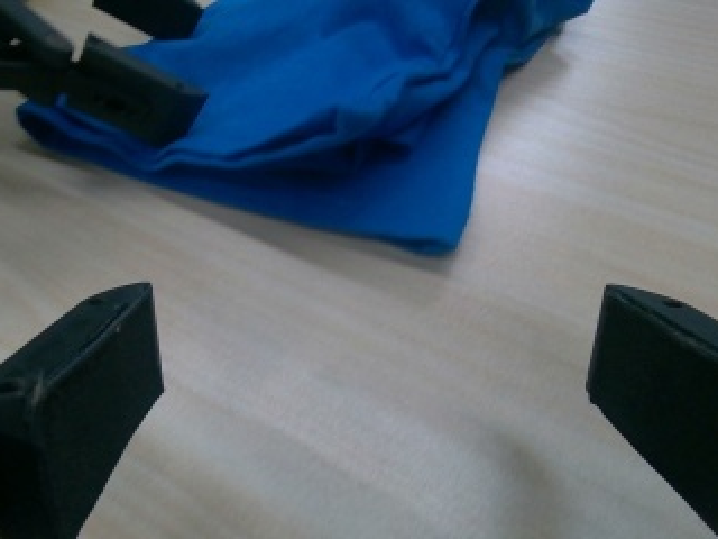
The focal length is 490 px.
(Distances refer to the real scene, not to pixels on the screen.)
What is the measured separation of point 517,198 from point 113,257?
0.445ft

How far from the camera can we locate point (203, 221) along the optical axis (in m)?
0.161

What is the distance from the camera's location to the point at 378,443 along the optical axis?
0.117m

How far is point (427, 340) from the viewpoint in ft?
0.443

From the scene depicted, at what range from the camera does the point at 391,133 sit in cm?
16.6

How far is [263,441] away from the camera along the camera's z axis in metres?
0.116

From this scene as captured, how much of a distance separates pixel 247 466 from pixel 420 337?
56 mm

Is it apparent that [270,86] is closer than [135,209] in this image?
No

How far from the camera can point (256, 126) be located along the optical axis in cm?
16.8

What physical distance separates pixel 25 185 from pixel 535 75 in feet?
0.705

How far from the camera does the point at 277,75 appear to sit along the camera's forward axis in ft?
0.615

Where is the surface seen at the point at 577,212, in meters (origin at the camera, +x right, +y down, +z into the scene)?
(0.073, -0.019, 0.168)

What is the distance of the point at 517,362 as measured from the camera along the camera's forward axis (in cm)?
13.2

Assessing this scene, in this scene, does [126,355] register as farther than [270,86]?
No

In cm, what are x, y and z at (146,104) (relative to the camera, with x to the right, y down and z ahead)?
(-7.0, -5.4, 15.6)

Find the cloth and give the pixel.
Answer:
[357, 102]

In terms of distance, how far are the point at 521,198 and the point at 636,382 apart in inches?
3.95

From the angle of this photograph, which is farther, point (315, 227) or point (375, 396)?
point (315, 227)
